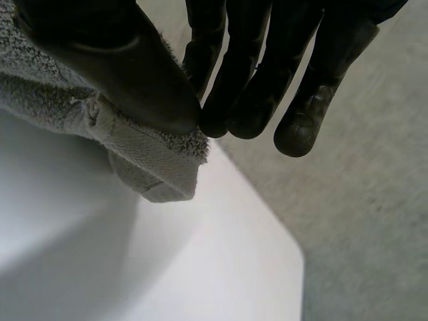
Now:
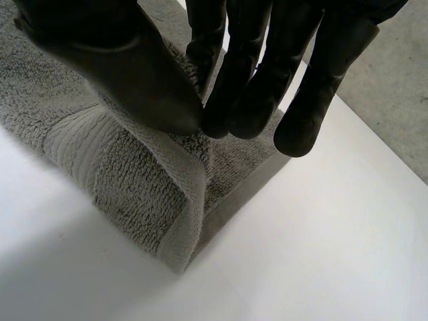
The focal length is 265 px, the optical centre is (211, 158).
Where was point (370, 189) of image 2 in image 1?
[225, 232]
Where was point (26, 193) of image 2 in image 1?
out of view
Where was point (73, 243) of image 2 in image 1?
out of view
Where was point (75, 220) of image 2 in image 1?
out of view
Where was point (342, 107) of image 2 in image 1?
[219, 157]
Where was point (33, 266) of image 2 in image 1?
out of view
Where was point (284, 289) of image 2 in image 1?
out of view
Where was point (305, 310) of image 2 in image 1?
out of view
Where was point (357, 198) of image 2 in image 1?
[209, 242]
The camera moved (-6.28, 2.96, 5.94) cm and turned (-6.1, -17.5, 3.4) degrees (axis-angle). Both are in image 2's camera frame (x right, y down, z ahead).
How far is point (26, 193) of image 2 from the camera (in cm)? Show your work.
In image 1: out of view, so can't triangulate
Depth ≈ 14.9 cm
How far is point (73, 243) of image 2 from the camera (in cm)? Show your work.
In image 1: out of view, so can't triangulate
Depth ≈ 14.6 cm
